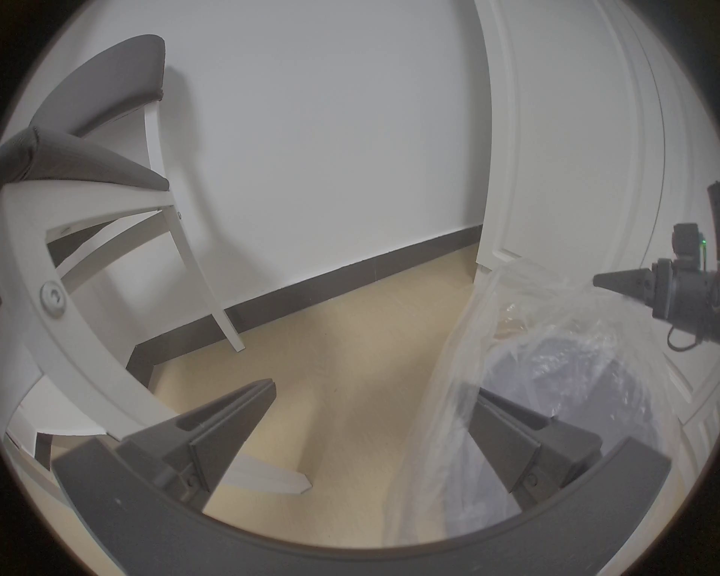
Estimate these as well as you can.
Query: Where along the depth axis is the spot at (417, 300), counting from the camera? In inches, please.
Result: 22.0
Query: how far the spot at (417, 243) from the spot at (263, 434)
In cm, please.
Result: 69.6
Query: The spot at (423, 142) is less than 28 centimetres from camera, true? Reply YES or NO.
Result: NO.
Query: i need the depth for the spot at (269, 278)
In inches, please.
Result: 19.3
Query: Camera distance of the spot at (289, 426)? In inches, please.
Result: 11.9
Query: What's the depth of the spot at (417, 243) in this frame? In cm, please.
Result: 66.8
